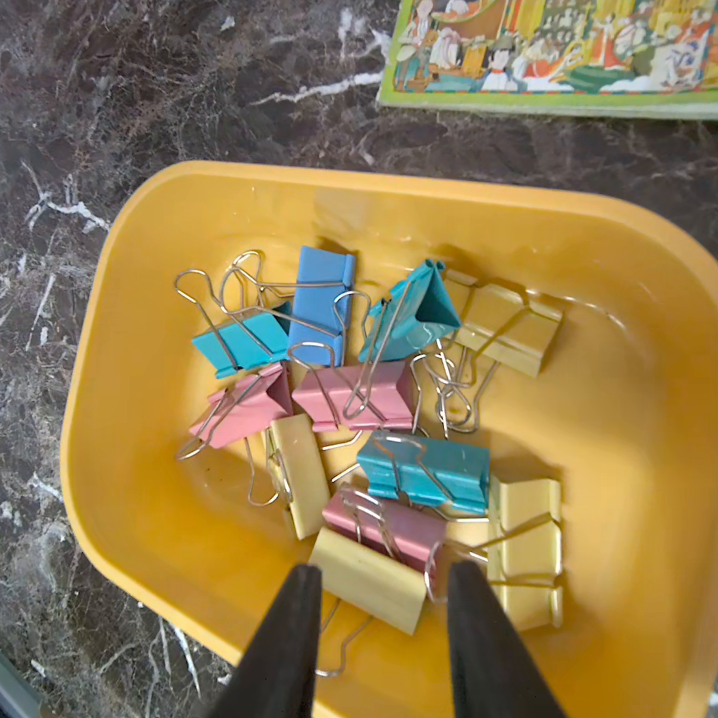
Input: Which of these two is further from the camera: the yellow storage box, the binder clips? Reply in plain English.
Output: Between the binder clips and the yellow storage box, the one that lies farther from the camera is the binder clips.
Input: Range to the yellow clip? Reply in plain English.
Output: The z-distance from the camera to the yellow clip is 18.4 cm.
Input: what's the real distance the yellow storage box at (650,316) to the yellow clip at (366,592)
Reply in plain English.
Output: The estimated distance from the yellow clip to the yellow storage box is 14.6 cm.
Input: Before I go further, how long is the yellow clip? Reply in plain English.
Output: At full length, the yellow clip measures close to 5.0 cm.
